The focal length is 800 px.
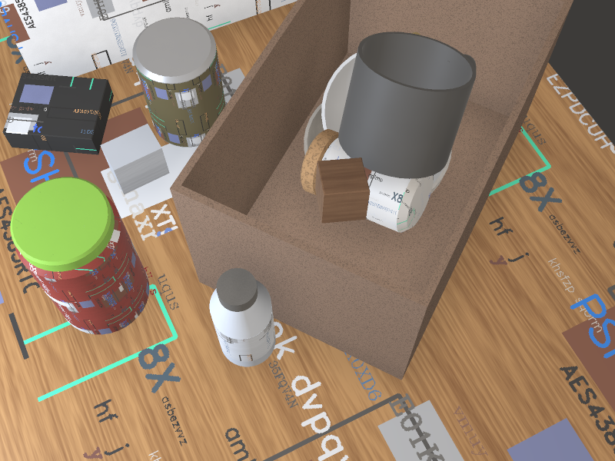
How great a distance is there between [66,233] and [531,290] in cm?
40.4

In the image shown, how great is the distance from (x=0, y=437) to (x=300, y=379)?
0.831ft

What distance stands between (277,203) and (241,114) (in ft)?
0.483

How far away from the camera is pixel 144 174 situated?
2.487 ft

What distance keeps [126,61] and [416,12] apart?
12.06 inches

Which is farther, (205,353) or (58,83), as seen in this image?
(58,83)

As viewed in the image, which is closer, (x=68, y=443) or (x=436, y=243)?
(x=68, y=443)

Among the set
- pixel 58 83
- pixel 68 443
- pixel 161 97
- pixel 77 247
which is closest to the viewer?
pixel 77 247

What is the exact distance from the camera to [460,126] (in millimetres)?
798

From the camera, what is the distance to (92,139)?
76.6 centimetres

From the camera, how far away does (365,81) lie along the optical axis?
585 millimetres

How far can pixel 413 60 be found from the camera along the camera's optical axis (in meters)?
0.646

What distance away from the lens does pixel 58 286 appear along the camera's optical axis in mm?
604

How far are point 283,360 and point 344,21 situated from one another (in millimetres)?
332

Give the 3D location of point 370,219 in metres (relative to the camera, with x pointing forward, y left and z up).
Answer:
(0.654, -0.051, 0.009)

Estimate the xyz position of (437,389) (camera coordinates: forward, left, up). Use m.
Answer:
(0.682, -0.110, -0.135)

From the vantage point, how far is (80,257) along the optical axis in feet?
1.898

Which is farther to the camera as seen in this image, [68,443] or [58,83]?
[58,83]

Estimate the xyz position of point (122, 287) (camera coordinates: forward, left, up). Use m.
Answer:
(0.648, 0.149, -0.046)

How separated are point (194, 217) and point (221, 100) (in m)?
0.203

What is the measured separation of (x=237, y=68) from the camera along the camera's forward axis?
2.742 feet

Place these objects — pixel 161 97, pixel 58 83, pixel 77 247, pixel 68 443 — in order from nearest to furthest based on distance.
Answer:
pixel 77 247 → pixel 68 443 → pixel 161 97 → pixel 58 83

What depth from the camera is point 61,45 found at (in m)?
0.787
